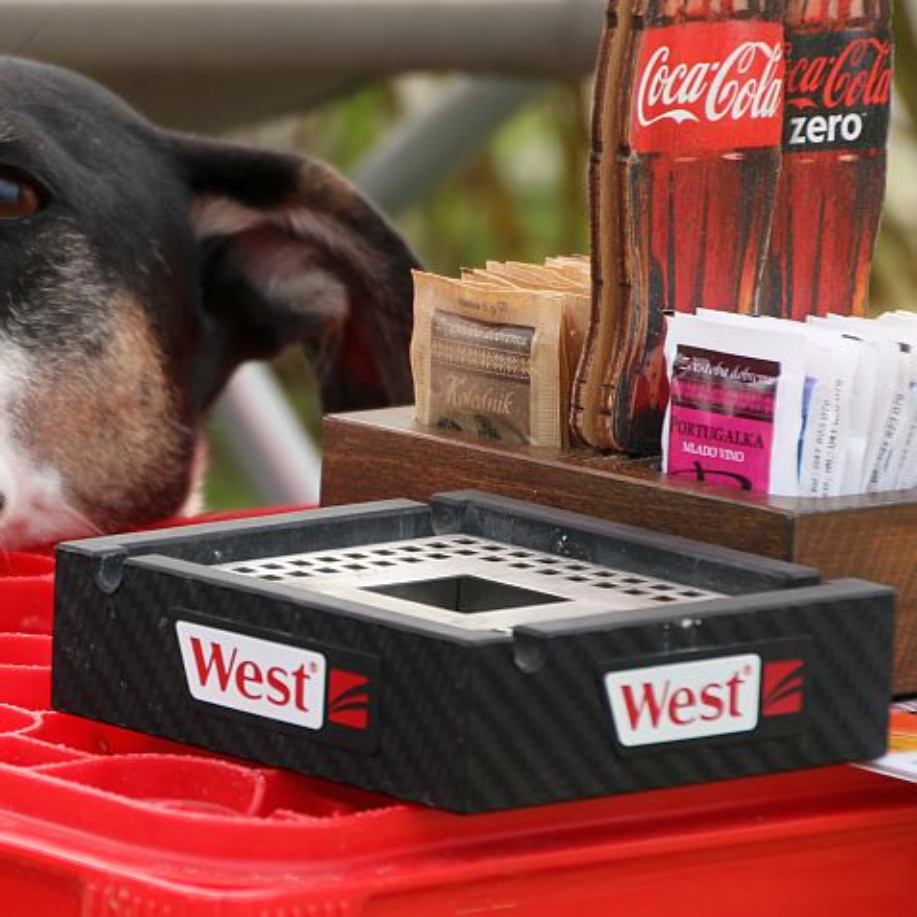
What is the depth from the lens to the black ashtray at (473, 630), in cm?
292.1
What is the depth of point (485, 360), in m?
3.140
